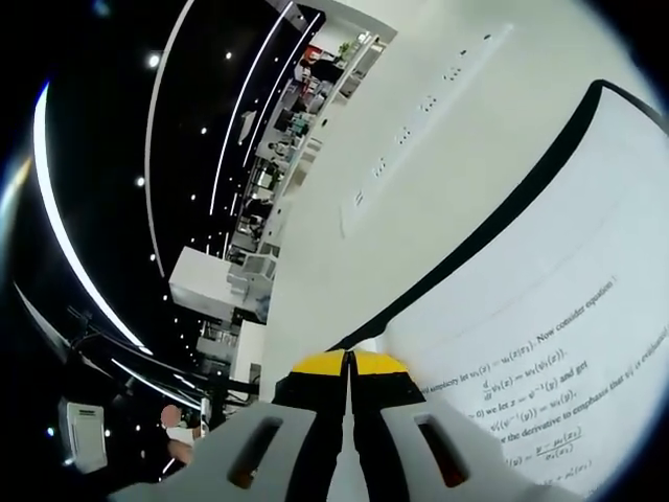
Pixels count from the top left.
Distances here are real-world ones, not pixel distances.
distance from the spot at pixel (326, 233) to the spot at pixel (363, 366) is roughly 24 cm
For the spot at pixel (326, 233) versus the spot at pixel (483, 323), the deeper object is the spot at pixel (326, 233).
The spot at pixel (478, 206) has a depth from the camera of 9 cm.
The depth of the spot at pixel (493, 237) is 8 cm.
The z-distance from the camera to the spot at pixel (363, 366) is 9 cm.
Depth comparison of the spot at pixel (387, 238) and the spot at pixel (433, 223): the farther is the spot at pixel (387, 238).
